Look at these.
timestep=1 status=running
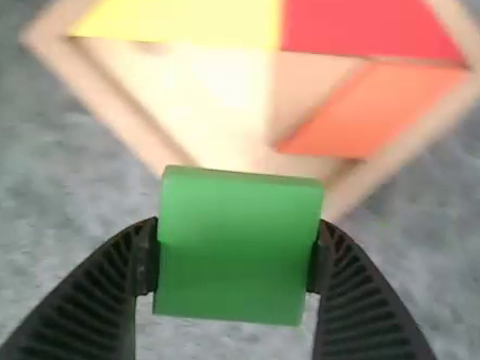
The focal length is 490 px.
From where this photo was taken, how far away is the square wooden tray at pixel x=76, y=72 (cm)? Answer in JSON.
{"value_cm": 17.3}

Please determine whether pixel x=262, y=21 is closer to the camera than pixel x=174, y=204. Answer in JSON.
{"value": false}

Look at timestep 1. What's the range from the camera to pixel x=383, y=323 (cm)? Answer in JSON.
{"value_cm": 9.6}

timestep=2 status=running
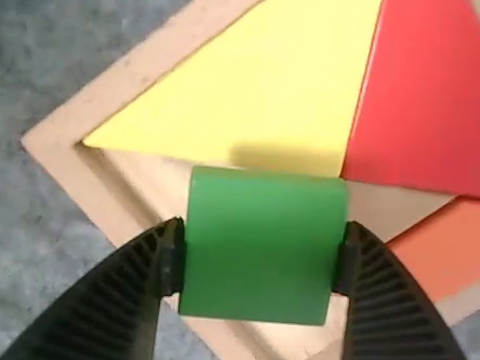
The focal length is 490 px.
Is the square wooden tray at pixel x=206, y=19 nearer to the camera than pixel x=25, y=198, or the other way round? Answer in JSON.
{"value": "square wooden tray at pixel x=206, y=19"}

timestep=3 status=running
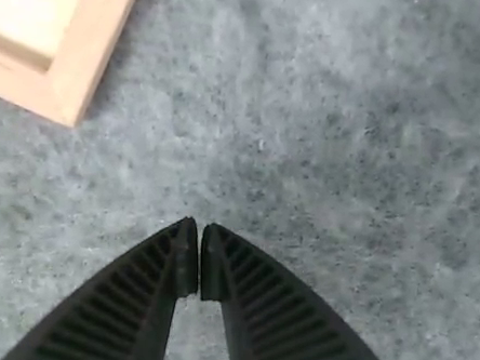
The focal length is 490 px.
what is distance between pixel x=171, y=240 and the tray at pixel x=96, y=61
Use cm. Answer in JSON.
{"value_cm": 4.7}

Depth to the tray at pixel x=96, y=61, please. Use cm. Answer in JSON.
{"value_cm": 11.8}

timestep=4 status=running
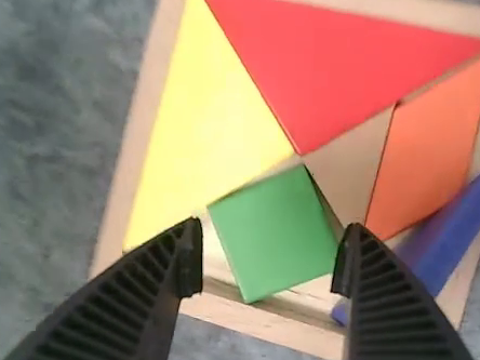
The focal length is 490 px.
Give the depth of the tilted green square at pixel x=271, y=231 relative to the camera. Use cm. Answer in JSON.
{"value_cm": 16.9}

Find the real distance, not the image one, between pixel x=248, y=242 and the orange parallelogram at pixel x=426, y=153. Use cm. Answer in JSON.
{"value_cm": 6.6}

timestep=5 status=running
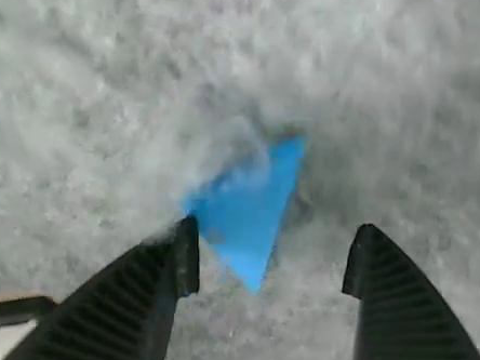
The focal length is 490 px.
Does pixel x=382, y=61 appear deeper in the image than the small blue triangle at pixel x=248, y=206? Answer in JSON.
{"value": false}

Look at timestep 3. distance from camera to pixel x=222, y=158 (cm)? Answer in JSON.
{"value_cm": 13.8}

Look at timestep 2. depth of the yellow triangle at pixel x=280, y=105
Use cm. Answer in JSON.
{"value_cm": 13.8}

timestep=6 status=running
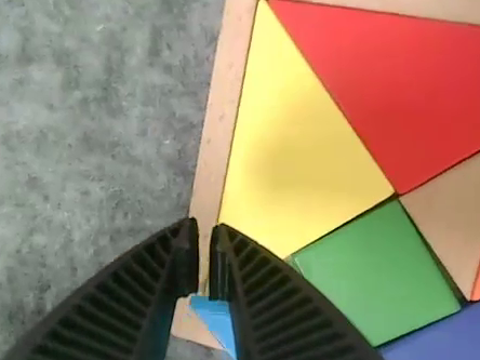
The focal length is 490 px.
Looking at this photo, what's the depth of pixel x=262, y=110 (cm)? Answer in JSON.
{"value_cm": 15.7}

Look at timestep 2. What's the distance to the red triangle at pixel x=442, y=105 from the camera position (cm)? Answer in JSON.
{"value_cm": 14.0}

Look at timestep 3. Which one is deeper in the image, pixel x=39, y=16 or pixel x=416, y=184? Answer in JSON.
{"value": "pixel x=416, y=184"}

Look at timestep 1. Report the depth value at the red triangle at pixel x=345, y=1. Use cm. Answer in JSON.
{"value_cm": 17.4}

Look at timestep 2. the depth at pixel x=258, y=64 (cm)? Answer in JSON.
{"value_cm": 13.3}

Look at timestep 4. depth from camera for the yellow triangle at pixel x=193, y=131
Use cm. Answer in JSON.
{"value_cm": 17.6}

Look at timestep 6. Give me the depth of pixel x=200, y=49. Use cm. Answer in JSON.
{"value_cm": 16.6}

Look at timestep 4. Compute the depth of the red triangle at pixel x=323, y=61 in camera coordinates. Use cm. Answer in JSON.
{"value_cm": 16.6}

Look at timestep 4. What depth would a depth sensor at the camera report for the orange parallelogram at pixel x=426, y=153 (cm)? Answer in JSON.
{"value_cm": 16.2}

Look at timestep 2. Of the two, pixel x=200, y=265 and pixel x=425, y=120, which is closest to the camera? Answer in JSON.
{"value": "pixel x=200, y=265"}

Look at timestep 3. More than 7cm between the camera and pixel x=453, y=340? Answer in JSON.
{"value": true}

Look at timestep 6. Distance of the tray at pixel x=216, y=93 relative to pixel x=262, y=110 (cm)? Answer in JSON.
{"value_cm": 1.7}

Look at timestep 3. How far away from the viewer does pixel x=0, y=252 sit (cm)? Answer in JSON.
{"value_cm": 13.6}

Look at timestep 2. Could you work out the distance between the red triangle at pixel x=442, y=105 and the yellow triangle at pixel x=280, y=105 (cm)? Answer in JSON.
{"value_cm": 4.6}

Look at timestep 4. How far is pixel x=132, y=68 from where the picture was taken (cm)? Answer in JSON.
{"value_cm": 18.4}

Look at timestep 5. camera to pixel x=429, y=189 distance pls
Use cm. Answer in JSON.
{"value_cm": 12.5}

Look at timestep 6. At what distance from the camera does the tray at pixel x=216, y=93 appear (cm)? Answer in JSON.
{"value_cm": 16.1}

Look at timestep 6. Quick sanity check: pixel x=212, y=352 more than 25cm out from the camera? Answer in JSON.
{"value": false}

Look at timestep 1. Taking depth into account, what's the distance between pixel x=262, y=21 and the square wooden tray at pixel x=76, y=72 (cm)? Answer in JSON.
{"value_cm": 6.9}

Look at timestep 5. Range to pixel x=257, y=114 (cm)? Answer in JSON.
{"value_cm": 11.6}

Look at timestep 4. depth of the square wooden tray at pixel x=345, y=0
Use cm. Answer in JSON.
{"value_cm": 16.3}

